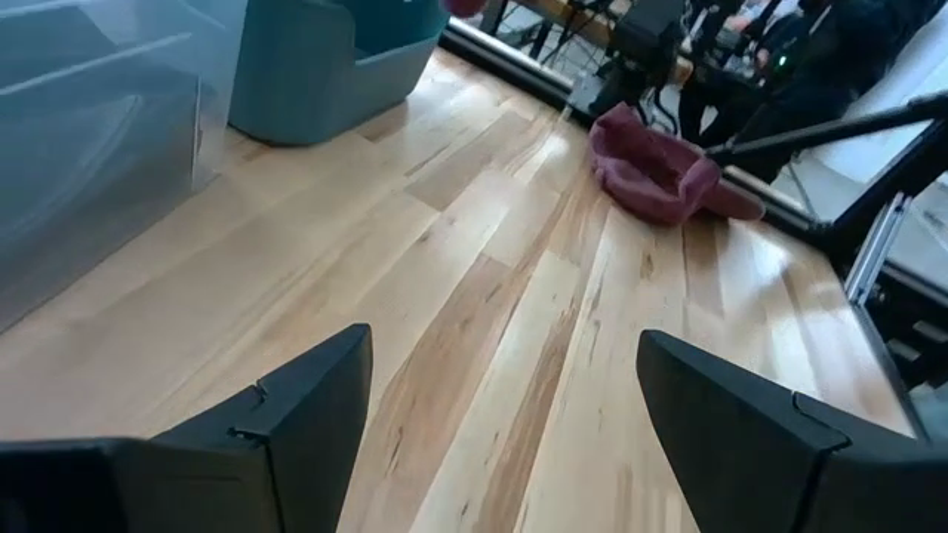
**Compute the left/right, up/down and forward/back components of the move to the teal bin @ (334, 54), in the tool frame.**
left 11.1 centimetres, then up 8.4 centimetres, then forward 26.5 centimetres

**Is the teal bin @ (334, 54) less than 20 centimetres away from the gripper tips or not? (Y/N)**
N

